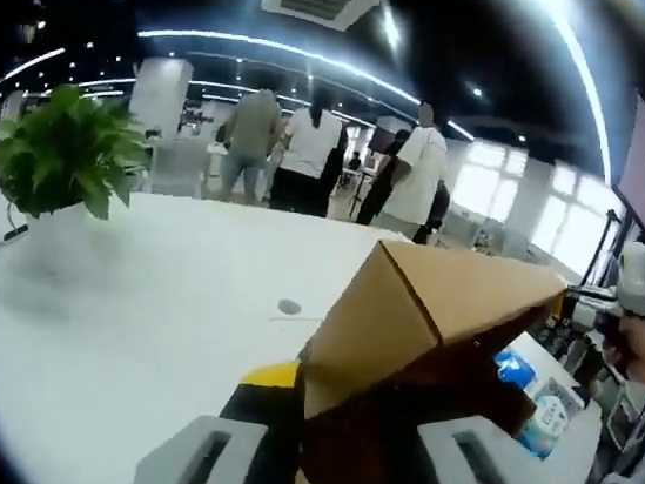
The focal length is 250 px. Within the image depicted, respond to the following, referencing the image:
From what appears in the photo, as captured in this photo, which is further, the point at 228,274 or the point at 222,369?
the point at 228,274

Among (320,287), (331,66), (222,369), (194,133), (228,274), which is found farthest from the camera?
(194,133)

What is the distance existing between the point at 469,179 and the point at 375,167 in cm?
270.4

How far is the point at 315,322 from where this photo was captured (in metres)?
0.399

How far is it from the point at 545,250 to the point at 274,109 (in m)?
4.785

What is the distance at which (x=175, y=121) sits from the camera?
415.2 cm

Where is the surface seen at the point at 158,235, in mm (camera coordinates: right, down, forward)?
(-394, -20, 500)

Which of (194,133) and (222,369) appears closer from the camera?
(222,369)

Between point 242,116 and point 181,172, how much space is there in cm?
86.3

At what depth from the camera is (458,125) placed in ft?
14.427

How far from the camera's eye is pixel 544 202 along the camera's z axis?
3.182 m

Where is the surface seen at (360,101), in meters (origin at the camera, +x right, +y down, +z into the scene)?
(0.857, -3.412, 5.283)

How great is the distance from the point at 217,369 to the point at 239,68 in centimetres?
585.0

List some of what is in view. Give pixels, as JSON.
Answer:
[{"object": "potted green plant", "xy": [65, 145]}, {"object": "brown cardboard shoe box lid", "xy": [452, 303]}, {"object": "white table", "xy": [123, 309]}]

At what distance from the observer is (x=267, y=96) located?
222.1 cm

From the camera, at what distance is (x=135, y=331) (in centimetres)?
24.7

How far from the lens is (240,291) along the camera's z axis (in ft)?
1.360

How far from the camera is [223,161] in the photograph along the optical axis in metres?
2.473
